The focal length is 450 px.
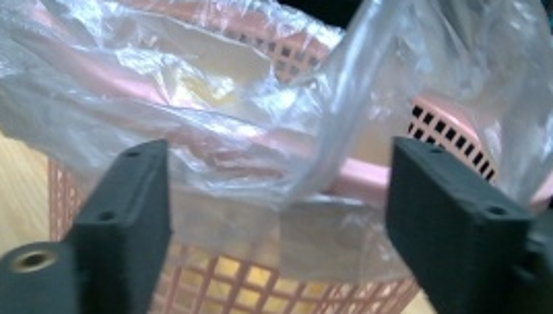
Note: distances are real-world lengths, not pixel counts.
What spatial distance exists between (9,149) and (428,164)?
542mm

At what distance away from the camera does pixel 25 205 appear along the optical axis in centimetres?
43.6

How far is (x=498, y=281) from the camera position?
0.241 feet

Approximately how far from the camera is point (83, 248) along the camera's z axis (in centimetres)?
6.5

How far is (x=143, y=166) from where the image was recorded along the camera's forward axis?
3.34 inches

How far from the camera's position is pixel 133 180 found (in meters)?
0.079

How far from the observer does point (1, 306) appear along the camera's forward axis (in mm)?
52

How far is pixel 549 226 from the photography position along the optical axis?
1.839 meters

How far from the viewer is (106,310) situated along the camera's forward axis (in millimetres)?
69

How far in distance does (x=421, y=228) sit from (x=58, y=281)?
6.4cm

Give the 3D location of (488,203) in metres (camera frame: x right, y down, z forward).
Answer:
(0.033, 0.007, 0.074)

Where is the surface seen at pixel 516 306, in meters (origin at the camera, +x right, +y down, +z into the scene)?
(0.037, 0.023, 0.073)

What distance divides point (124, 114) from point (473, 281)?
4.74 inches

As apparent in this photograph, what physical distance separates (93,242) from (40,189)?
0.463 m

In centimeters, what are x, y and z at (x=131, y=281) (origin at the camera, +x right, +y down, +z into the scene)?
(-2.2, 1.9, 6.8)

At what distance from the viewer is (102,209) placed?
6.9 cm
